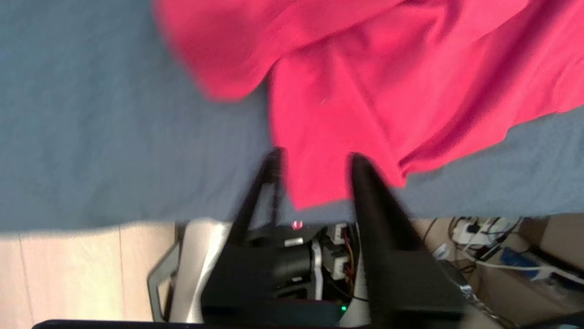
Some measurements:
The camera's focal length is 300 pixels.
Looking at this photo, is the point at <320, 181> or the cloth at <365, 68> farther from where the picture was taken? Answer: the point at <320, 181>
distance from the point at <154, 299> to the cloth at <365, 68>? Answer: approx. 674 mm
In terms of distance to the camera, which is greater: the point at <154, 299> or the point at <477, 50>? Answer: the point at <154, 299>
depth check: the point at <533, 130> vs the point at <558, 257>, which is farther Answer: the point at <558, 257>
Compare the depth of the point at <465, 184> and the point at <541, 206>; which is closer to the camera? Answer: the point at <465, 184>
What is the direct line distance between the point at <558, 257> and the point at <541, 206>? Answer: approx. 1106 mm
